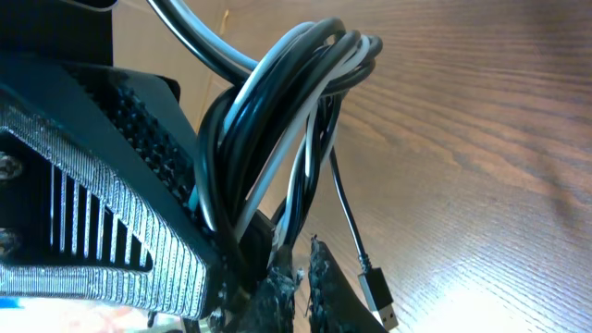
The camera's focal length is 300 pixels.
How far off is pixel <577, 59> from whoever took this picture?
22.4cm
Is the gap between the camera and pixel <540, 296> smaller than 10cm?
no
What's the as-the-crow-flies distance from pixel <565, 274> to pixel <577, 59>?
15.9cm
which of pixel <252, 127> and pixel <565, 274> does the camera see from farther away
pixel <565, 274>
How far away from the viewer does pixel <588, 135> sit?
21.3cm
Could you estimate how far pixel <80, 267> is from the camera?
7.1cm
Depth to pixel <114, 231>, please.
6.8cm
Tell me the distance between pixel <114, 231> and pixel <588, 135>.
29.3cm
